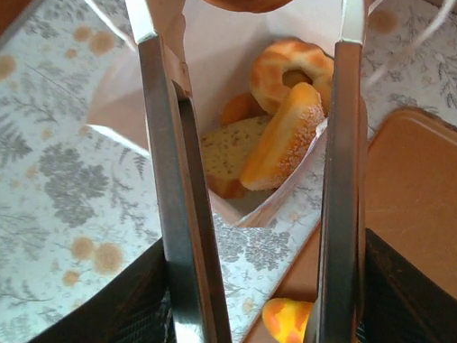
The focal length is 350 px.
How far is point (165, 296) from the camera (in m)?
0.063
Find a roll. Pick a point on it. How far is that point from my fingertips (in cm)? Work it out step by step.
Where the fingertips would meet: pixel (266, 247), depth ≈ 9.6 cm
Roll: pixel (280, 136), depth ≈ 31.0 cm
Forward = object depth - fingertip depth = 31.0 - 9.6 = 21.4 cm
Right of the fingertips ≈ 1.7 cm
Down from the fingertips ≈ -2.6 cm
Distance = √(forward² + right² + down²) = √(21.4² + 1.7² + (-2.6)²) = 21.6 cm
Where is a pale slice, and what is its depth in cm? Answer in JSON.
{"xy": [223, 163], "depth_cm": 36.0}
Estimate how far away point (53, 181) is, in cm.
49.5
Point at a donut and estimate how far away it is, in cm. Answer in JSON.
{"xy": [284, 69], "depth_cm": 39.7}
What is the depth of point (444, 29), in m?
0.486
